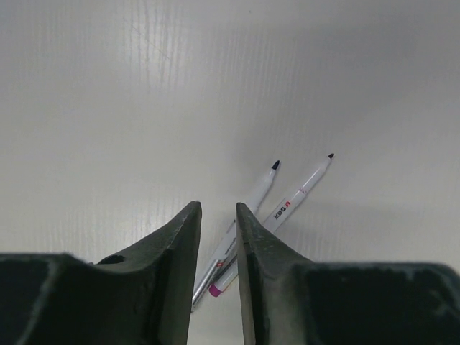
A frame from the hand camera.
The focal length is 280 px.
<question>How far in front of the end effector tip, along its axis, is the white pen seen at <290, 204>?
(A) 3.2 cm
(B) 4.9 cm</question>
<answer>(A) 3.2 cm</answer>
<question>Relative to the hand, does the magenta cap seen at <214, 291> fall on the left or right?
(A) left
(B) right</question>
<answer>(A) left</answer>
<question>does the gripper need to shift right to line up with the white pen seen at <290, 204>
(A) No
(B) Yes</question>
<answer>(B) Yes</answer>
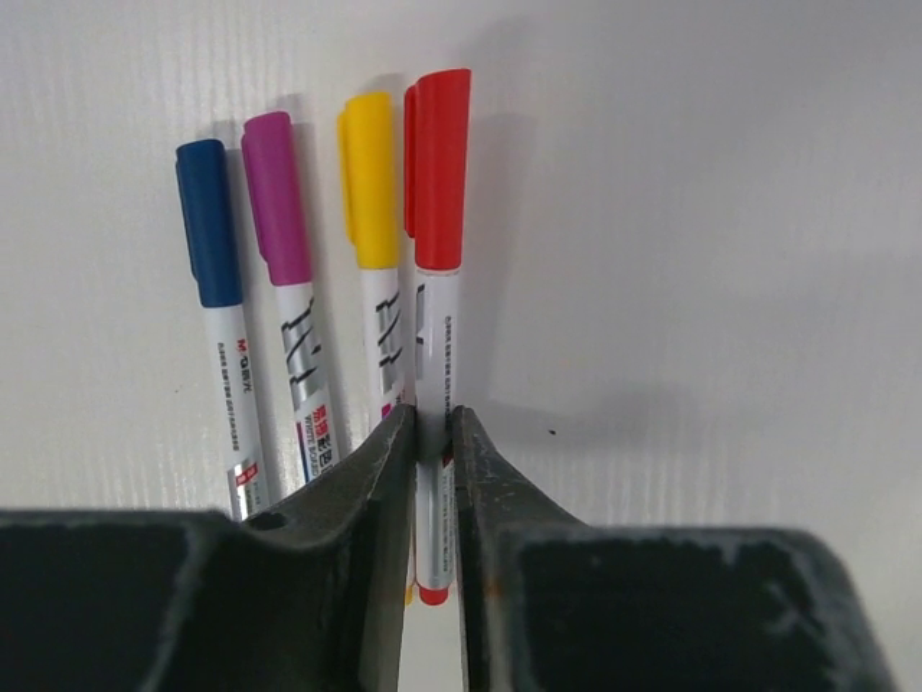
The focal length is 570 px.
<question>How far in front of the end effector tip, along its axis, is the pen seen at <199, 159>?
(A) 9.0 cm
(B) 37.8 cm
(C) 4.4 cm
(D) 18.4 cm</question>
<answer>(C) 4.4 cm</answer>
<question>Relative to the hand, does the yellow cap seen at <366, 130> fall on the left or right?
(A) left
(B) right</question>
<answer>(A) left</answer>
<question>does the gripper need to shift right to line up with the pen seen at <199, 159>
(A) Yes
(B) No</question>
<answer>(B) No</answer>
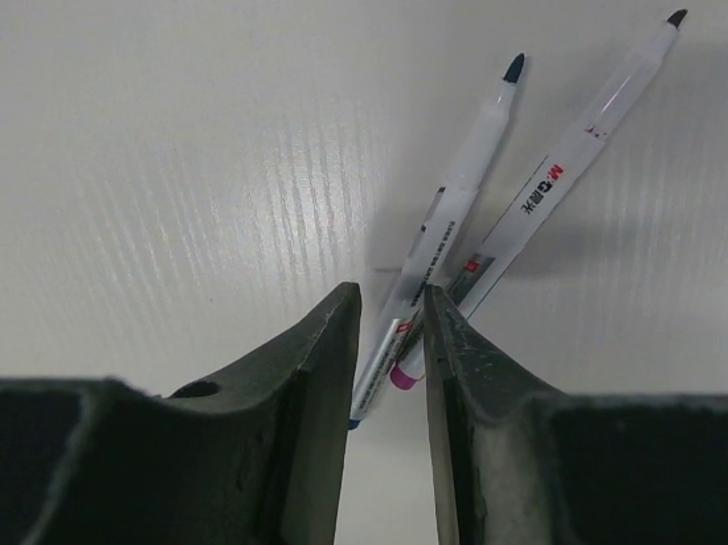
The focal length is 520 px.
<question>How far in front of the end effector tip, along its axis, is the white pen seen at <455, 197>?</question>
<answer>1.9 cm</answer>
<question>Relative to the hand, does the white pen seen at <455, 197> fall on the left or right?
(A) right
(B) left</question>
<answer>(A) right</answer>
